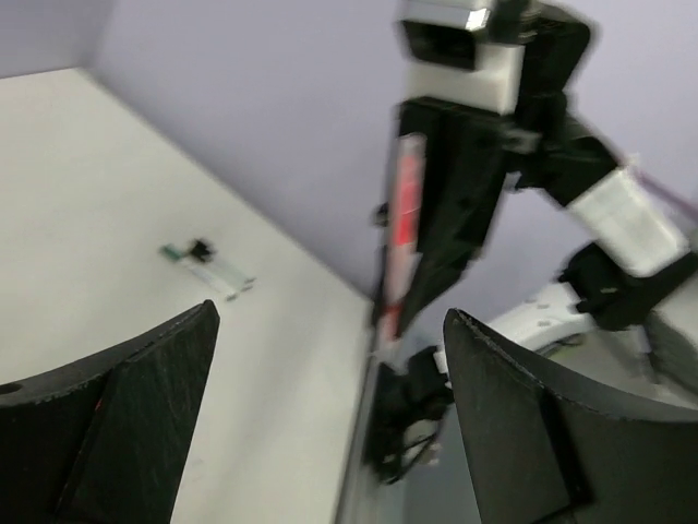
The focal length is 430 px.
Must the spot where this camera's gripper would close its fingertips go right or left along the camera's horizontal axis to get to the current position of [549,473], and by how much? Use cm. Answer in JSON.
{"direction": "right", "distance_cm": 4.0}

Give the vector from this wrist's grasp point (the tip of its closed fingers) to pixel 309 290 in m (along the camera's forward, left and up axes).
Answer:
(0.617, 0.063, -0.029)

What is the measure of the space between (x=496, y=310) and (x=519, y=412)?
2.804ft

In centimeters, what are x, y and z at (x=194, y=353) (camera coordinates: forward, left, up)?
(12.7, 4.6, -2.6)

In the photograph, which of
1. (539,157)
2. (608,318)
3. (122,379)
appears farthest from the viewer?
(608,318)

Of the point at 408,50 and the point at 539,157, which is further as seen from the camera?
the point at 539,157

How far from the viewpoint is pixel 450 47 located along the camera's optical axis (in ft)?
0.690

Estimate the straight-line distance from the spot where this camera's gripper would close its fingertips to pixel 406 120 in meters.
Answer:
0.131

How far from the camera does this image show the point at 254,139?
0.787m

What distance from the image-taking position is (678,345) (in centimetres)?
77.5

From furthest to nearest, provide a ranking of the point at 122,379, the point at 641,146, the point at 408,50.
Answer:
the point at 641,146 → the point at 408,50 → the point at 122,379

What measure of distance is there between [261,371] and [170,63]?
21.98 inches

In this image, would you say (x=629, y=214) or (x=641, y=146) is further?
(x=641, y=146)

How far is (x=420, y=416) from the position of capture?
62.8cm

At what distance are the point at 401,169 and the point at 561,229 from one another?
65.4cm

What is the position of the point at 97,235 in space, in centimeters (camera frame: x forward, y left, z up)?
(54.8, 32.3, 3.8)

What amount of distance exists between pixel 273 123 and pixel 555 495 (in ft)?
2.543

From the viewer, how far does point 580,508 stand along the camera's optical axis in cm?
6.6

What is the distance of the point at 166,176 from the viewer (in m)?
0.711

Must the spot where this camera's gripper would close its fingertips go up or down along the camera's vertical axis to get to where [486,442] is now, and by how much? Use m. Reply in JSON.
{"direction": "down", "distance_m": 0.026}

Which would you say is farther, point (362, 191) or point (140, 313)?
point (362, 191)

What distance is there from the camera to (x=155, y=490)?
0.103m

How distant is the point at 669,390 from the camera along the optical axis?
2.158 ft

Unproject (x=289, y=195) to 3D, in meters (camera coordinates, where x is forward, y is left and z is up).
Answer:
(0.833, 0.113, 0.134)

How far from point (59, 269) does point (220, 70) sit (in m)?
0.438

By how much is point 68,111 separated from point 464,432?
2.501ft

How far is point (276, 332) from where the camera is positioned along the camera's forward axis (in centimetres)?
64.8
